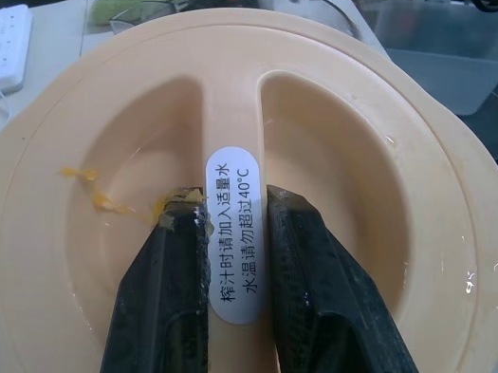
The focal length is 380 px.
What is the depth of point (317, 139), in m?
0.116
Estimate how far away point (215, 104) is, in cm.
10.3
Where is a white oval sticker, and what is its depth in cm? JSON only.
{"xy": [232, 236], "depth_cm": 8.6}
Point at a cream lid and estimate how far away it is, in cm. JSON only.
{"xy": [349, 177], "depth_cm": 11.1}
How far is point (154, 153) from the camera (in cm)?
11.7
